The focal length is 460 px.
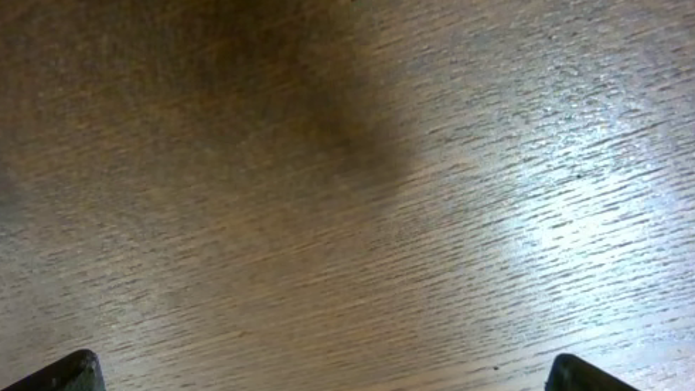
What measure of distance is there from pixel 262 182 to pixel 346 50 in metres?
0.038

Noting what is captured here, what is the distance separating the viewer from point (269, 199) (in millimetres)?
117

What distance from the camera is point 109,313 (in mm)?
132

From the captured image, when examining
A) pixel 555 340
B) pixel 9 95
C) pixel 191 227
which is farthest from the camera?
pixel 555 340

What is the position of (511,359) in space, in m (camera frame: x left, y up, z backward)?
(-0.056, -0.056, -0.159)

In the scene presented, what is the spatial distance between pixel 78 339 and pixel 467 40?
0.139 m

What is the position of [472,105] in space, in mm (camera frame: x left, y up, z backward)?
(-29, 21, -109)

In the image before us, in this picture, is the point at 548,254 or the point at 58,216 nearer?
the point at 58,216

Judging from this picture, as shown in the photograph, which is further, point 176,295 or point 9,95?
point 176,295

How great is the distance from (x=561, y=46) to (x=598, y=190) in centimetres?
4.3

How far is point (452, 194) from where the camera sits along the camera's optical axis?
12.1 centimetres

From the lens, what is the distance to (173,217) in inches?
4.61

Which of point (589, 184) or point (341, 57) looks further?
point (589, 184)

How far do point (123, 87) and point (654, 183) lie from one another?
0.442 feet

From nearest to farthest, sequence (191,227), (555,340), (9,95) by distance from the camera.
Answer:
(9,95) → (191,227) → (555,340)

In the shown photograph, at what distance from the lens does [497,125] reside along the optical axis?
0.368 feet

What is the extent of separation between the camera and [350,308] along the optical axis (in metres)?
0.139

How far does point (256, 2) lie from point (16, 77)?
5.5cm

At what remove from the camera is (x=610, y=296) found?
0.481 feet

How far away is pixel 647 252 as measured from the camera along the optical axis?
0.454 feet

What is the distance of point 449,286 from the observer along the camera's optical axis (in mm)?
138

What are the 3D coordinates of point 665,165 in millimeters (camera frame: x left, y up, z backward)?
(-82, 8, -123)

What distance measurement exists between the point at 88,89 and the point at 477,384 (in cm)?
15.3
